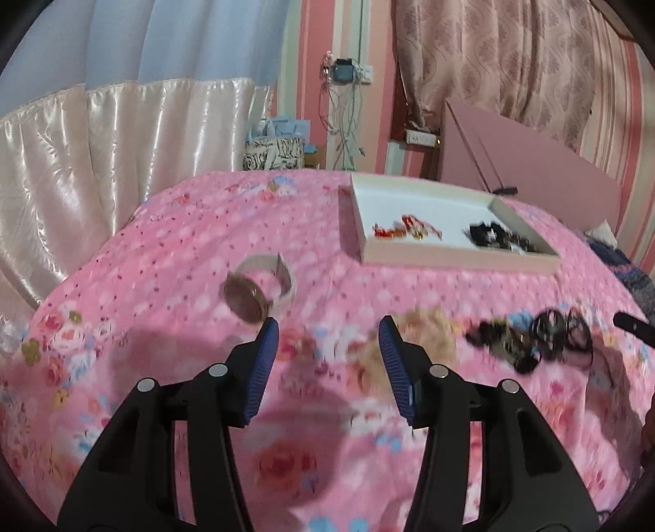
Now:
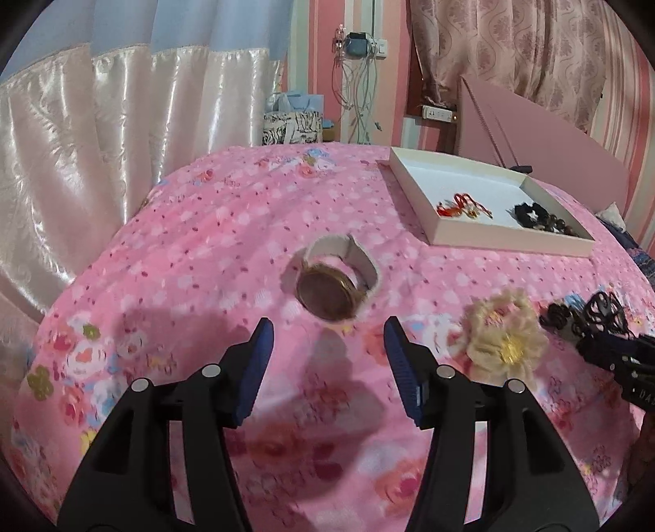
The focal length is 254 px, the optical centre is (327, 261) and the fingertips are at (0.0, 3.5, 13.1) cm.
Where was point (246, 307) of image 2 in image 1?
[186, 307]
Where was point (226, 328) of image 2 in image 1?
[171, 322]
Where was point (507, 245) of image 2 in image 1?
[451, 264]
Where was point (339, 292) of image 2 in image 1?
[253, 300]
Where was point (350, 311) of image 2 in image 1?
[260, 315]
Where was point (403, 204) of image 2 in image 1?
[349, 227]
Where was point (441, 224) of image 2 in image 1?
[369, 245]
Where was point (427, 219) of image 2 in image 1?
[361, 240]
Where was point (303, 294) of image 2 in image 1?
[229, 300]
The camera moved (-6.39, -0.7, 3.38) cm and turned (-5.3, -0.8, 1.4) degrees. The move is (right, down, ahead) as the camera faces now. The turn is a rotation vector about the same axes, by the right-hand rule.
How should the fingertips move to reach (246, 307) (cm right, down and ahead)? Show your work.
Same point in image 1: (186, 307)
Lens distortion: too large to triangulate
Depth ≈ 17.3 cm
Right of the camera ≈ -5.8 cm
Down from the camera ≈ 3.3 cm
Offset = (right, down, depth) − fingertips = (-5.8, 3.3, 17.3) − (0.0, 3.5, 13.1) = (-5.8, -0.2, 4.2) cm
Between the fingers? no
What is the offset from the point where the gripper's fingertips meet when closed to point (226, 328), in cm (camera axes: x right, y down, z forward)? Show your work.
Same point in image 1: (171, 322)
Lens distortion: too large to triangulate
Depth ≈ 15.8 cm
Right of the camera ≈ -6.9 cm
Down from the camera ≈ 4.6 cm
Offset = (right, down, depth) − fingertips = (-6.9, 4.6, 15.8) − (0.0, 3.5, 13.1) = (-6.9, 1.1, 2.7) cm
Between the fingers? no
